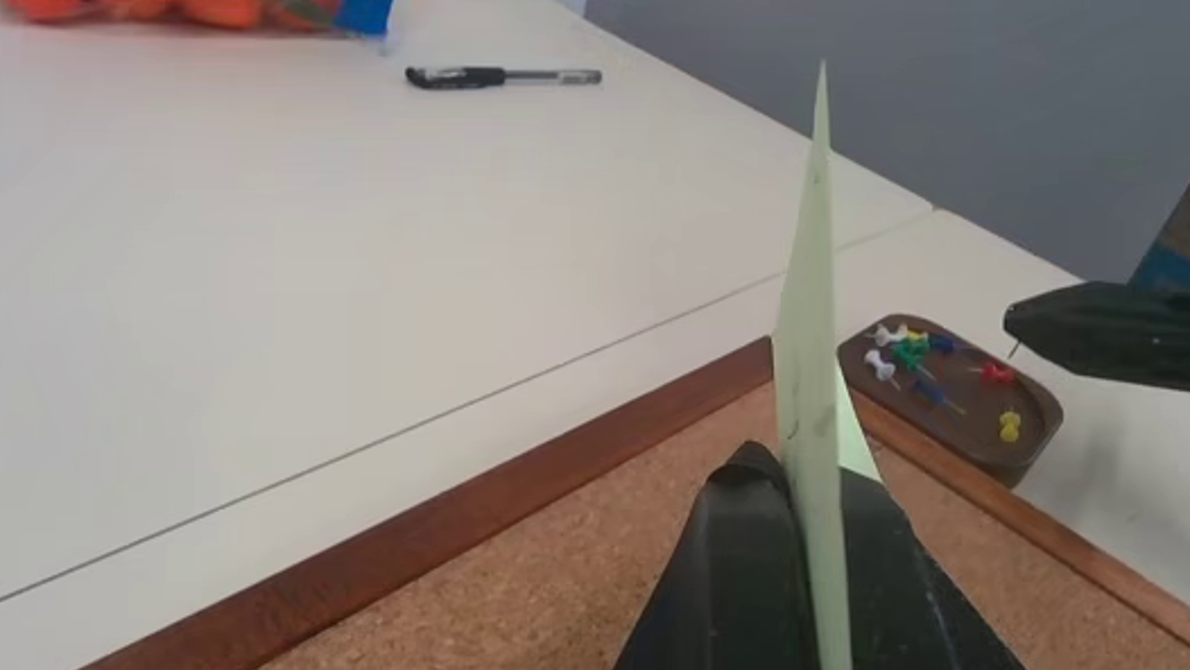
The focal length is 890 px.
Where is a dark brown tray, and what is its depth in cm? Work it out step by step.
Pixel: (967, 424)
Edges: (860, 332), (1042, 446)
Apparent size = √((1042 − 860)² + (446 − 332)²) = 215 px
Real size ≈ 8.7 cm
Depth = focal length × real size ÷ apparent size = 890 × 8.7 ÷ 215 = 36.0 cm
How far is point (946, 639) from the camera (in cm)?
6.6
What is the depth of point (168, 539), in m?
0.204
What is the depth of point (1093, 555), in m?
0.285
